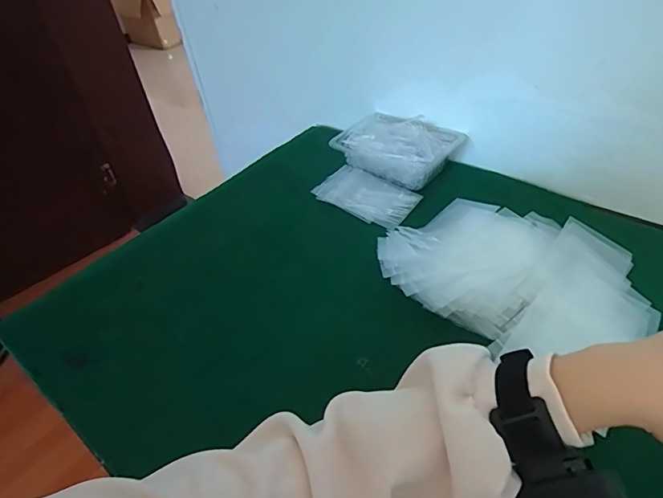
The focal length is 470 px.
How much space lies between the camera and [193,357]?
2.295 ft

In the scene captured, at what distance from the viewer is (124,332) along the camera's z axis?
0.623 m

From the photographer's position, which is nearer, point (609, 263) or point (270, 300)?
point (609, 263)

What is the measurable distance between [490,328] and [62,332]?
20.12 inches

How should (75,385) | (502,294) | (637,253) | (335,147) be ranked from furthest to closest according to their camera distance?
(335,147) → (75,385) → (637,253) → (502,294)

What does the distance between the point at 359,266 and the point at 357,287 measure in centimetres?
3.8

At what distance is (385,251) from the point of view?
1.877 feet

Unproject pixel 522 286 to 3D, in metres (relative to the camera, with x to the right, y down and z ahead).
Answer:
(0.201, 0.039, 0.497)

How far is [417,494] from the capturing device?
1.017ft

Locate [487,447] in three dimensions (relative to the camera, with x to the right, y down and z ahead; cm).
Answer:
(9.5, 12.0, 28.6)

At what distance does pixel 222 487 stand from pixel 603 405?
9.09 inches

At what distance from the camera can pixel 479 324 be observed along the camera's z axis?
480 millimetres

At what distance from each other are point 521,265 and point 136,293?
1.534 ft

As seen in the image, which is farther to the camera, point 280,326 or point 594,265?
point 280,326

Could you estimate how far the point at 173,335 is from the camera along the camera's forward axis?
66.8 cm

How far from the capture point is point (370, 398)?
0.362m

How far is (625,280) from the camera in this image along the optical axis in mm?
520

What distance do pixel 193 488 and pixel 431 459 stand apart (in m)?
0.150

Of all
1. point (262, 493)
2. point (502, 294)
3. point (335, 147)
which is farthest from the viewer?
point (335, 147)

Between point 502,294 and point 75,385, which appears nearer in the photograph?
point 502,294

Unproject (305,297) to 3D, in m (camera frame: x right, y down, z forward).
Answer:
(-0.041, 0.076, 0.737)

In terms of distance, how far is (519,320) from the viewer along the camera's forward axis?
474 mm

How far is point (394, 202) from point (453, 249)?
5.93 inches
